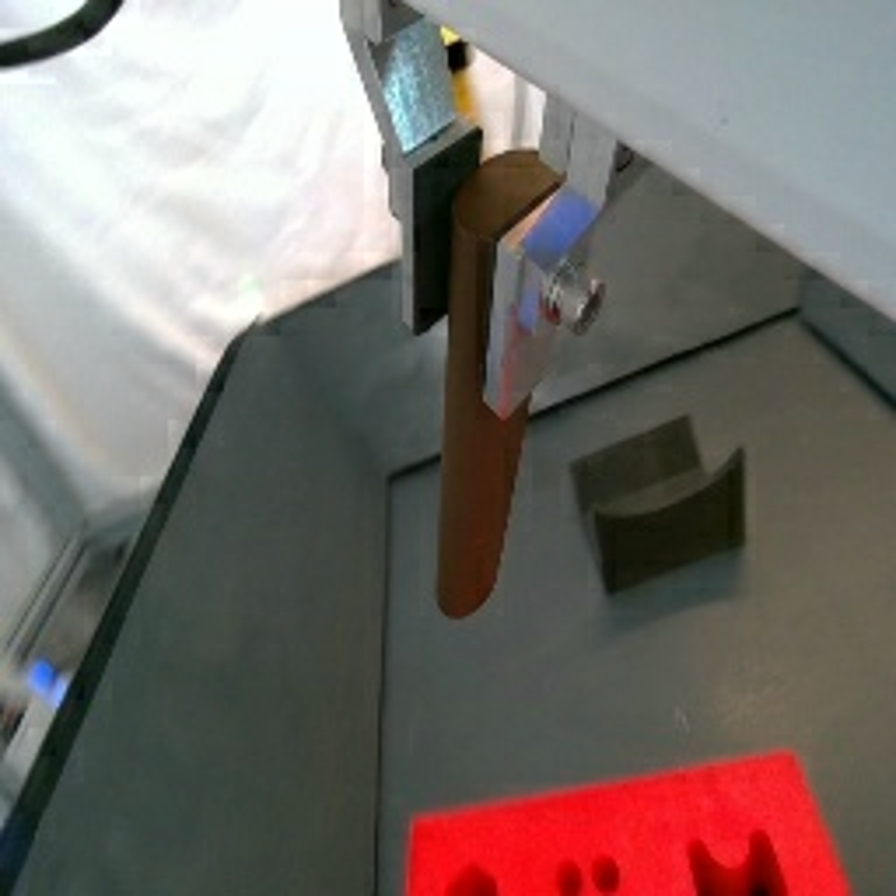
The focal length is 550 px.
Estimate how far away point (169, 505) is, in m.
0.480
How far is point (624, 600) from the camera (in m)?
0.464
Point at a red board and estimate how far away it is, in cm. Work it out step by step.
Pixel: (747, 827)
Opposite edges: (414, 824), (820, 824)
Size in the image = 820 − 414 = 406 px
True size ≈ 22.6 cm
Distance from the camera = focal length × true size ÷ size in the image = 550 × 22.6 ÷ 406 = 30.6 cm
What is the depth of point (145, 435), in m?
0.906
